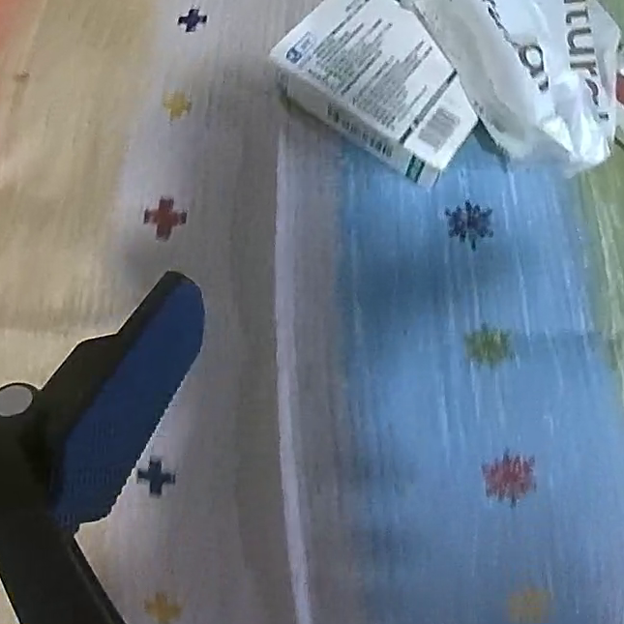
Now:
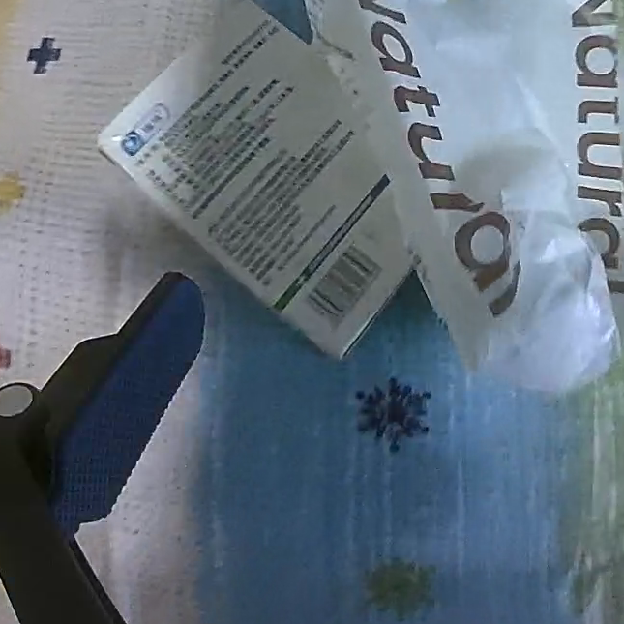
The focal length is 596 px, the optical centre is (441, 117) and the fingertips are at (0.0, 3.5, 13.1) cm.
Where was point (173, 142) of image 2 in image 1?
[321, 54]
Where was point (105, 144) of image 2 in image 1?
[275, 57]
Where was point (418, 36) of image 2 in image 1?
out of view
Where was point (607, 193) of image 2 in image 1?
[586, 66]
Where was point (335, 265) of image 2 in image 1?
[432, 118]
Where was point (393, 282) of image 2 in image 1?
[468, 127]
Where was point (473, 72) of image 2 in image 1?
out of view
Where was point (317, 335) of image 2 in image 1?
[426, 156]
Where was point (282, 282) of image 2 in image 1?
[402, 128]
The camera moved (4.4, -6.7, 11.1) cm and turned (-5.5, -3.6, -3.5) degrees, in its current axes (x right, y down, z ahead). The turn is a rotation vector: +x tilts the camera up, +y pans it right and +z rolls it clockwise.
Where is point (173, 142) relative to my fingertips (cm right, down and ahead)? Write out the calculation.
Match in image 1: (321, 54)
Lens distortion: too large to triangulate
Estimated depth ≈ 16.6 cm
Right of the camera ≈ -8.0 cm
Down from the camera ≈ 0.8 cm
From the fingertips = (right, down, depth) − fingertips = (-8.0, 0.8, 16.6) − (0.0, 3.5, 13.1) = (-8.0, -2.7, 3.5) cm
Between the fingers? no
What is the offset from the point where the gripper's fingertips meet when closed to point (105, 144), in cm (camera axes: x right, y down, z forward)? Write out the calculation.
Match in image 1: (275, 57)
Lens distortion: too large to triangulate
Estimated depth ≈ 16.1 cm
Right of the camera ≈ -10.2 cm
Down from the camera ≈ 0.8 cm
From the fingertips = (right, down, depth) − fingertips = (-10.2, 0.8, 16.1) − (0.0, 3.5, 13.1) = (-10.2, -2.7, 3.0) cm
Between the fingers? no
